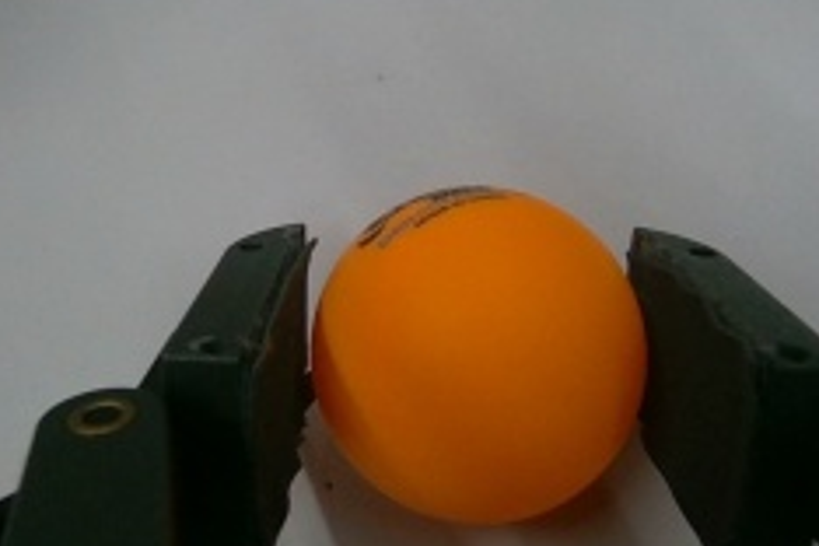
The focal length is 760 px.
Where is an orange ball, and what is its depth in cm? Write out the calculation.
Position in the image: (477, 358)
Endpoints: (361, 237), (598, 474)
Apparent span = √((598 − 361)² + (474 − 237)²) = 335 px
Physical span ≈ 3.4 cm
Distance from the camera = focal length × physical span / apparent span = 760 × 3.4 / 335 = 7.7 cm
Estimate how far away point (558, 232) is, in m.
0.078
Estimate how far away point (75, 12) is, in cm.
15.7
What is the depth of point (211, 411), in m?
0.066
